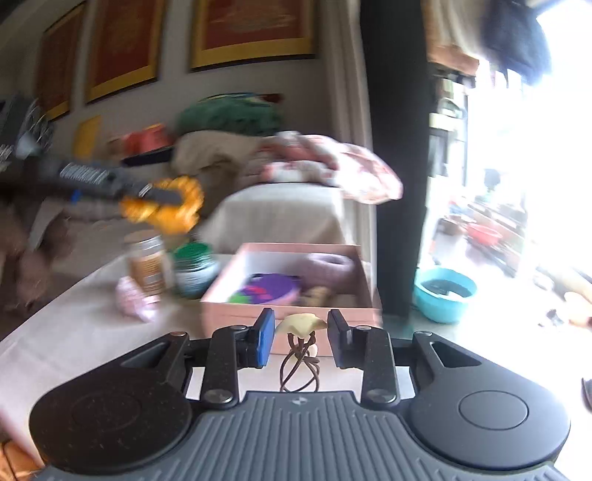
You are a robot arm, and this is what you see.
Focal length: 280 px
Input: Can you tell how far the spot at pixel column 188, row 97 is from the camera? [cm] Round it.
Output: 125
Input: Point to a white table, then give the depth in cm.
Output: column 74, row 333, 31 centimeters
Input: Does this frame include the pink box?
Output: Yep.
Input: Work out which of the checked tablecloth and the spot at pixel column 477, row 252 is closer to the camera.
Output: Not visible.
